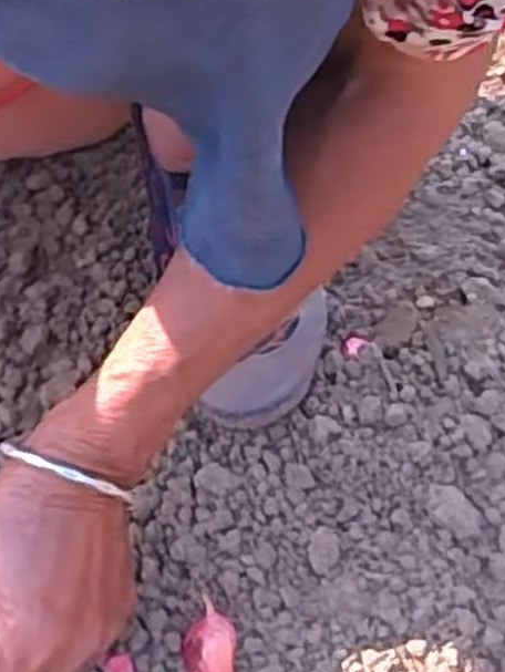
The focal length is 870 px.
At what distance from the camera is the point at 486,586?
1.481 ft

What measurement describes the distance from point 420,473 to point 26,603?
208mm

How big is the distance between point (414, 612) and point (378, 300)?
0.179 metres

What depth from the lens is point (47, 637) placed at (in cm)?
35.6

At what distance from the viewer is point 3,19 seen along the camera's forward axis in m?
0.162

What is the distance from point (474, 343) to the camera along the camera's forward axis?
0.500 metres

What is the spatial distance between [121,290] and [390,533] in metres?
0.207

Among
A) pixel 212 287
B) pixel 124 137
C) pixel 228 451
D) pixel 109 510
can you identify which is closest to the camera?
pixel 212 287

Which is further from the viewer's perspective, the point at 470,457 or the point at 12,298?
the point at 12,298

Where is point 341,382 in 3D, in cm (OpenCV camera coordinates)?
(5.0, 2.6, 49.1)

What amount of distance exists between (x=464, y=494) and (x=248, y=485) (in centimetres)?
11.6

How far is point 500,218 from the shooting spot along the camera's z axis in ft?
1.842

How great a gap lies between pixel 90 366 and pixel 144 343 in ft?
0.457

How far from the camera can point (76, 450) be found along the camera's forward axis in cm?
37.6

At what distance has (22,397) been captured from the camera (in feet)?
1.608

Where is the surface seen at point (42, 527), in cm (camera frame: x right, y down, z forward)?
(-8.5, 7.7, 37.1)

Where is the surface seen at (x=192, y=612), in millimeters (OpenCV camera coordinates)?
(-29, 135, 446)

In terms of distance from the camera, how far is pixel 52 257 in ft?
1.759

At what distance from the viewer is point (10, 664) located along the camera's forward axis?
35.8cm

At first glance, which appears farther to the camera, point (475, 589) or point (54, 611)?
point (475, 589)

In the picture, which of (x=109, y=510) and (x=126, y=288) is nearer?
(x=109, y=510)

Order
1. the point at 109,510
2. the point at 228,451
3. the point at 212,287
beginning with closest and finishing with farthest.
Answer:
the point at 212,287 < the point at 109,510 < the point at 228,451

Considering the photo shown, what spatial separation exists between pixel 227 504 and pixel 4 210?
23.4 cm
